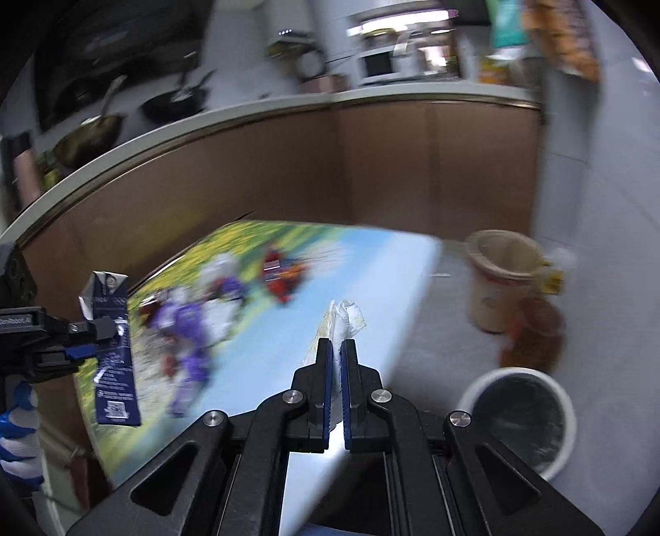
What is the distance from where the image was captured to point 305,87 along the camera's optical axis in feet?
4.182

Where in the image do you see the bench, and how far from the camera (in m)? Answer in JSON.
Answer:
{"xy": [371, 288], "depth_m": 0.357}

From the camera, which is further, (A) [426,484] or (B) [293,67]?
(B) [293,67]

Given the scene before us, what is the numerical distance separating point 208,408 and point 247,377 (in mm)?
62

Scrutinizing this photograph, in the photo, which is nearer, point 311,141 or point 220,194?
point 220,194

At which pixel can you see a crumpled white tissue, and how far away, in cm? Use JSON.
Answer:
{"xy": [344, 320], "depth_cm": 13.2}

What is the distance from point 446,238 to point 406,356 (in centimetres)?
63.2

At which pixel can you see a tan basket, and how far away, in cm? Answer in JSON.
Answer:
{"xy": [500, 273], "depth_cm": 60.5}

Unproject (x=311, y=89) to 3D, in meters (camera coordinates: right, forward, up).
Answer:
(-0.153, 1.259, 1.199)

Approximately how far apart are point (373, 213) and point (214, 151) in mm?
856

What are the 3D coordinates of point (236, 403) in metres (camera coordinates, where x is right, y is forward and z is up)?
(-0.109, 0.240, -0.134)

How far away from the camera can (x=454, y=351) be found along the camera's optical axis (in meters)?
0.749

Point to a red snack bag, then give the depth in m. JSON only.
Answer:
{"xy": [282, 276], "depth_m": 0.364}

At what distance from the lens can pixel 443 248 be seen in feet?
3.807

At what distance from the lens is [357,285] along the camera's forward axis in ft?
1.209

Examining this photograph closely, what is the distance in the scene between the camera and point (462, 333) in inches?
31.36

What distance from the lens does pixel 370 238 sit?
47.1 cm

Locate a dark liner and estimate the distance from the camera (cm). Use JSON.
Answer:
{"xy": [520, 417], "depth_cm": 39.2}

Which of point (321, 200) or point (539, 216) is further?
point (321, 200)

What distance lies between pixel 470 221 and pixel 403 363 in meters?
0.687

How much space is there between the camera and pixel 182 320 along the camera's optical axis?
0.275 meters

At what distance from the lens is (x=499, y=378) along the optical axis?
1.271 ft
